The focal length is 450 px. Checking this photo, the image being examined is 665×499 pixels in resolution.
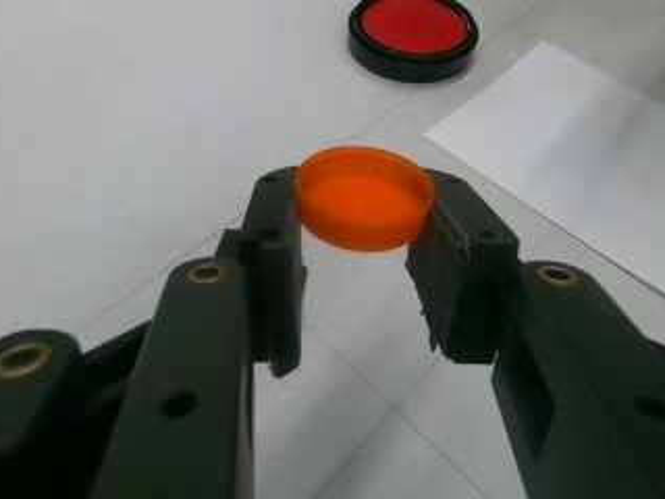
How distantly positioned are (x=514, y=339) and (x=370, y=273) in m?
0.091

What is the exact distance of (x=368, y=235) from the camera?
0.097 m

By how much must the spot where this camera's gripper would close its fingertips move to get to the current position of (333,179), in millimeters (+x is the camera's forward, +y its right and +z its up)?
(4, -3, 13)

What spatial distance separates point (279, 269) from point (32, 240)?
13.7cm

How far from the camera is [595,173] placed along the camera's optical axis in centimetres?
20.2

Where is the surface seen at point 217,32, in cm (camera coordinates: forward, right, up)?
(24.8, -6.4, 12.1)

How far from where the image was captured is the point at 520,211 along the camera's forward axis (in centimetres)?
18.9

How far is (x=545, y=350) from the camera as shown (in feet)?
0.223

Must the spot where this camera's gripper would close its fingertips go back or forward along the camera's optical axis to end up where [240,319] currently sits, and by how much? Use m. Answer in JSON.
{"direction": "back", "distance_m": 0.040}

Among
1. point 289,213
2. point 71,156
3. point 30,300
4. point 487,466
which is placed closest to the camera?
point 289,213

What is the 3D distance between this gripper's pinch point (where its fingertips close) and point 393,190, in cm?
1.5

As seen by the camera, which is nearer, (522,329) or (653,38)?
(522,329)

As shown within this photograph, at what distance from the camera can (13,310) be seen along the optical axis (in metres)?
0.154

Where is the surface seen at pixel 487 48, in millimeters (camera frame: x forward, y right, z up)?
(250, 86, 111)

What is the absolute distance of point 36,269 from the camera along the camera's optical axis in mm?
163

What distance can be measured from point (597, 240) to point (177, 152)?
0.180 meters

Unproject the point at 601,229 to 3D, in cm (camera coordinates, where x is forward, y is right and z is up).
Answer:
(18.5, 11.0, 0.8)

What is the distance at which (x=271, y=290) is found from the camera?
0.275 feet

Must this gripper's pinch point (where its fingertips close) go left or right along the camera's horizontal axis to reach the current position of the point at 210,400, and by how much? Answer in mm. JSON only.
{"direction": "left", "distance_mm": 18}

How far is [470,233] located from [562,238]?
0.382 ft

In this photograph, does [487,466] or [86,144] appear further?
[86,144]

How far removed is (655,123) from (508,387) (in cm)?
20.9

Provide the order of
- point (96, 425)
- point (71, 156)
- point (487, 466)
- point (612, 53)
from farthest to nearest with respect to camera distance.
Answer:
point (612, 53) > point (71, 156) > point (487, 466) > point (96, 425)

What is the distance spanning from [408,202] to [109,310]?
0.112 metres

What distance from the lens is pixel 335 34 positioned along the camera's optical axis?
0.825ft

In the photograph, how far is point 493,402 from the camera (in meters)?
0.145
